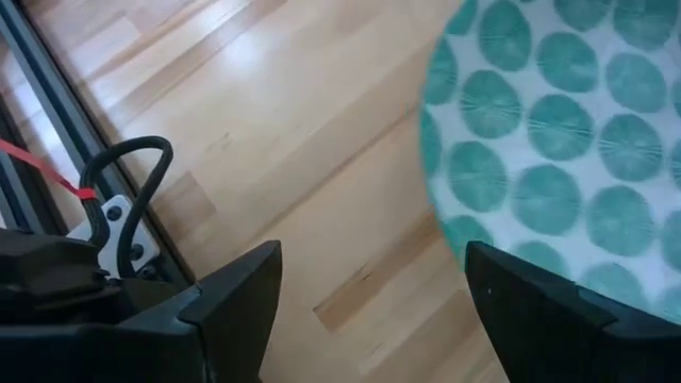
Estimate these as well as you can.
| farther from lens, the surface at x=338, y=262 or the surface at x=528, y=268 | the surface at x=338, y=262 |
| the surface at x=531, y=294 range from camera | 7.4 centimeters |
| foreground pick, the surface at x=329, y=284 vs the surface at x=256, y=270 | the surface at x=256, y=270 |
